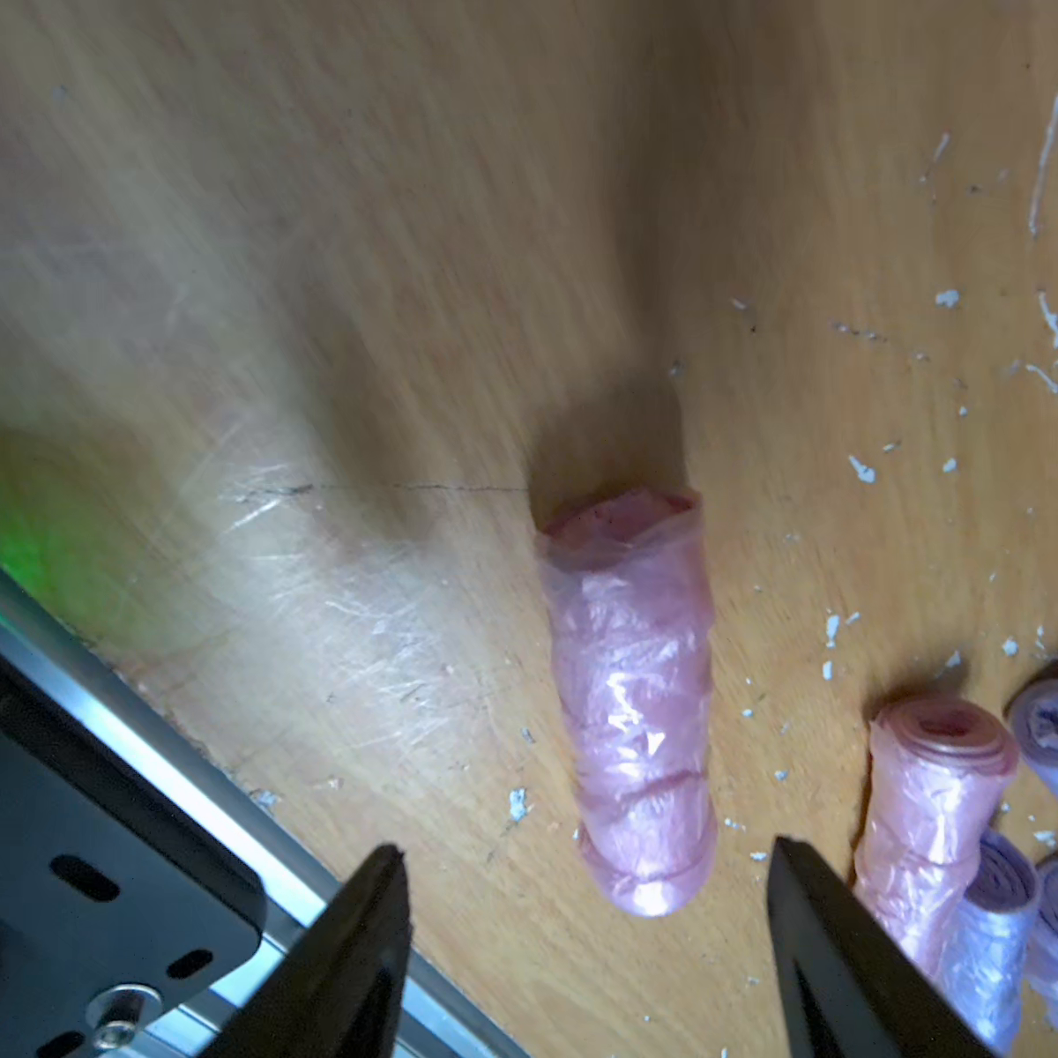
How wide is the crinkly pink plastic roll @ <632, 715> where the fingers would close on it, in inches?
1.5 in

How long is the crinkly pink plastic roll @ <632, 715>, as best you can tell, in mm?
106 mm

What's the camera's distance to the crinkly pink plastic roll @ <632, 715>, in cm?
13.6 cm

